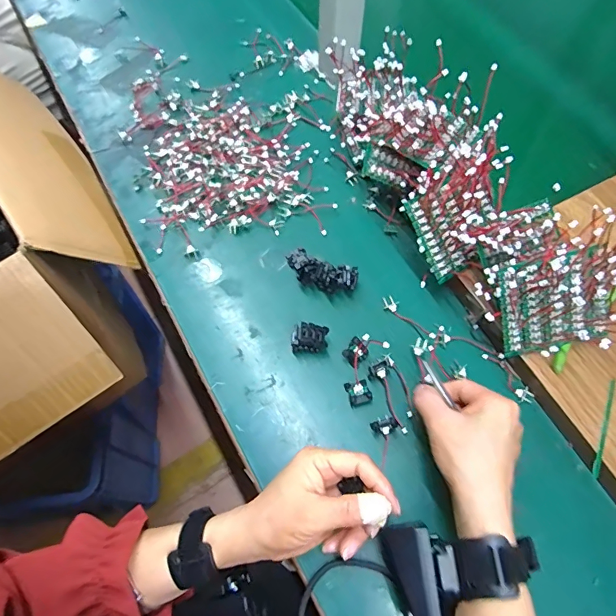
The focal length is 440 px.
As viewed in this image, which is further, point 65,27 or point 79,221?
point 79,221

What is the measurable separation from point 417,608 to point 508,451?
0.126m

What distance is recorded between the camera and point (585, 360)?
390 mm

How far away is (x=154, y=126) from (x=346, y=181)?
24.6 centimetres

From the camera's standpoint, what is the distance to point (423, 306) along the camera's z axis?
1.457 feet

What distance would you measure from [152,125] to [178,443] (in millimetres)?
792

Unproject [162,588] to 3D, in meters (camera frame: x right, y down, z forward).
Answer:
(-0.110, 0.212, 0.320)

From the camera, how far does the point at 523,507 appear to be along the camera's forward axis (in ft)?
1.203

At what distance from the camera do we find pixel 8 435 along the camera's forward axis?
1.593 feet

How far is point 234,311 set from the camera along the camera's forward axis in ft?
1.464

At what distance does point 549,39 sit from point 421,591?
0.957 metres

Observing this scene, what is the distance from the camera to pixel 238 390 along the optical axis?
0.408 meters

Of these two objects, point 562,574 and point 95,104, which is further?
point 95,104

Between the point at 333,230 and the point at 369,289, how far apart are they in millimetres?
80

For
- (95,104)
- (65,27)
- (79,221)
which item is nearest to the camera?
(95,104)

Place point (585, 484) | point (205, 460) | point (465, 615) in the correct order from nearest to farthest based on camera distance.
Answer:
point (465, 615), point (585, 484), point (205, 460)

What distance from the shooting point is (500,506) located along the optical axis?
11.28 inches

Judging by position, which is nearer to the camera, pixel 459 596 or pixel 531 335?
pixel 459 596

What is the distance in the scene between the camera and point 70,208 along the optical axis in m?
0.737

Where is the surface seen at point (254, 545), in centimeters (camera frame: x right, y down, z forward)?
(-4.0, 17.5, 31.4)

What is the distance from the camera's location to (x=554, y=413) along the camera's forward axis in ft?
1.255

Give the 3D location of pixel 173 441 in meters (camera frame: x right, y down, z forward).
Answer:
(-0.339, 0.338, 1.095)
